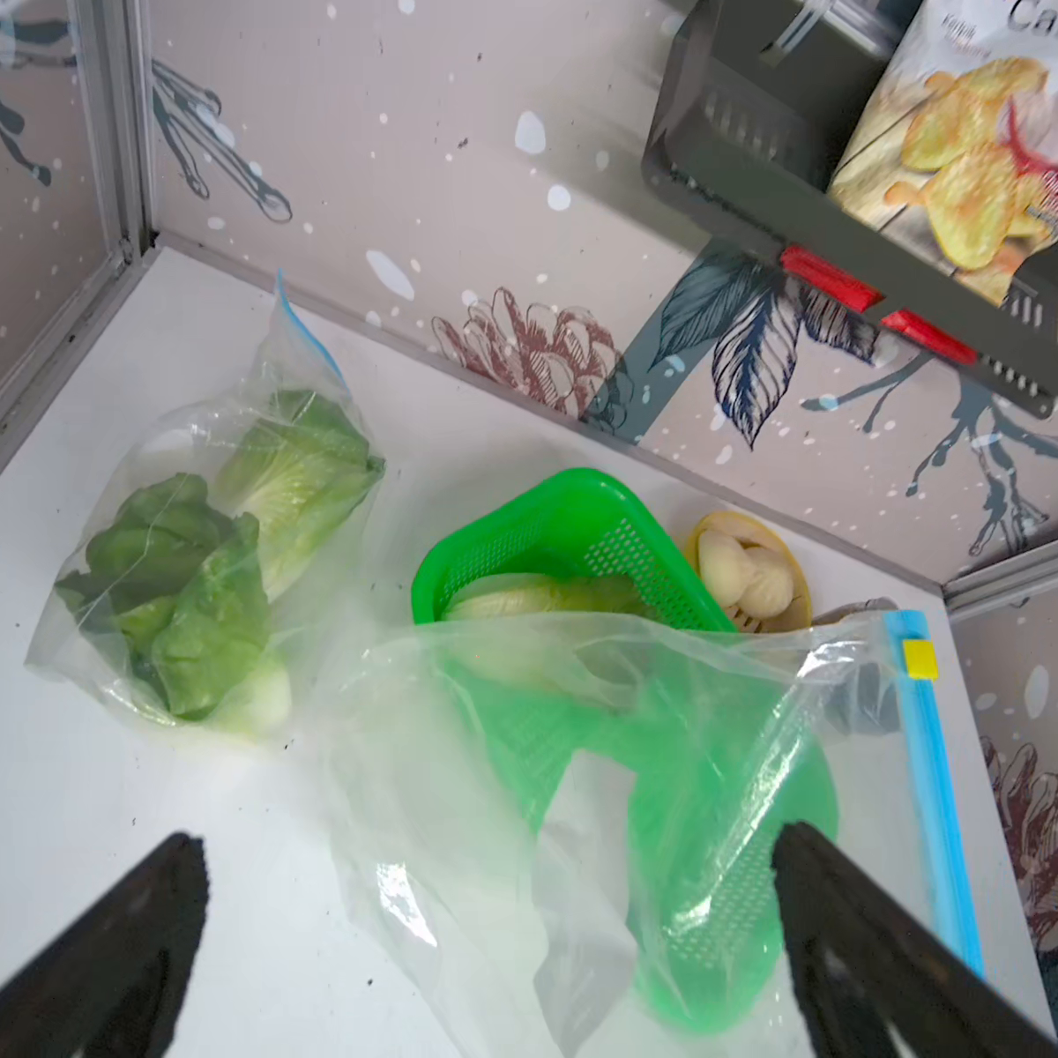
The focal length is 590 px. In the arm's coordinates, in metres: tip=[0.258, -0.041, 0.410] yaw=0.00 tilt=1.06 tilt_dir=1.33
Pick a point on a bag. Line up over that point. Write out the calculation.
Bag: pixel (178, 604)
Going straight down, the gripper lands at: (255, 886)
Error right in the image ~ -0.077 m
Error up in the image ~ 0.123 m
Image right, in the arm's axes = (cos(yaw), sin(yaw)) = (cos(0.00), sin(0.00)) = (1.000, 0.000)
Image up, in the arm's axes = (-sin(yaw), cos(yaw)) = (0.000, 1.000)
Move = error right * image right + error up * image up = -0.077 * (1.000, 0.000) + 0.123 * (0.000, 1.000) = (-0.077, 0.123) m
Target = tip + move = (0.258, -0.041) + (-0.077, 0.123) = (0.181, 0.082) m
Distance to move = sqrt((-0.077)**2 + 0.123**2) = 0.145 m
Lined up before the move (within 0.02 m)? 0.145 >= 0.02, so no
